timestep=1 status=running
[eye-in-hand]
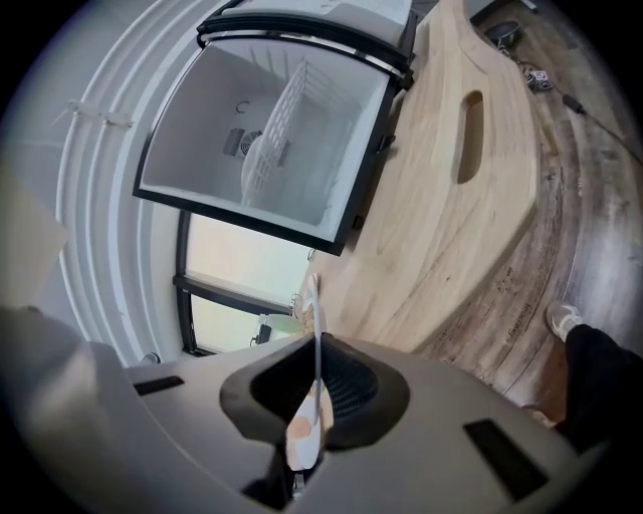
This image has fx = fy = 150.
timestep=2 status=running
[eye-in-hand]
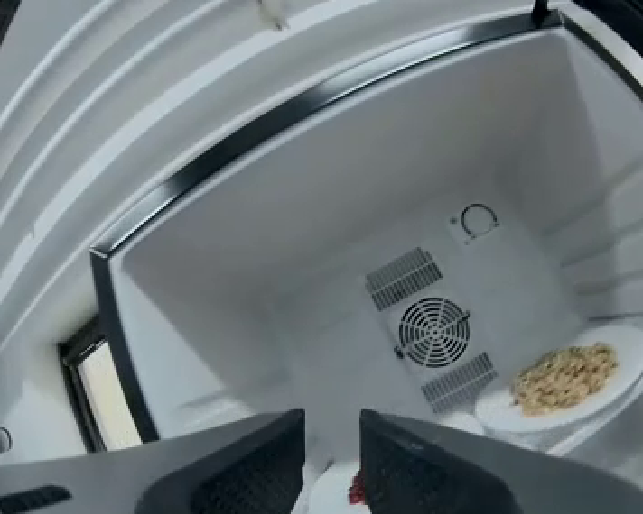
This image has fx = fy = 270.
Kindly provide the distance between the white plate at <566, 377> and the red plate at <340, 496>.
20.5 cm

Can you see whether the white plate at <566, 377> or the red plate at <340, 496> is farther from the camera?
The red plate

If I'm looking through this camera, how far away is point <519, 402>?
17.2 cm

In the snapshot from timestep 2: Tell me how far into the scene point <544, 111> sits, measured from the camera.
17.9 cm

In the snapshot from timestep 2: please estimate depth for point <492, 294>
28.5 cm

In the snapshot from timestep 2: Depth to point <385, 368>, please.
29.7 cm

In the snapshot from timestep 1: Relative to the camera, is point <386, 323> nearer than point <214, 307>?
Yes

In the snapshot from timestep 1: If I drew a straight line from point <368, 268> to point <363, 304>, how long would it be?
5.2 cm

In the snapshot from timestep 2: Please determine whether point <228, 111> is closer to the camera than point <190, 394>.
No

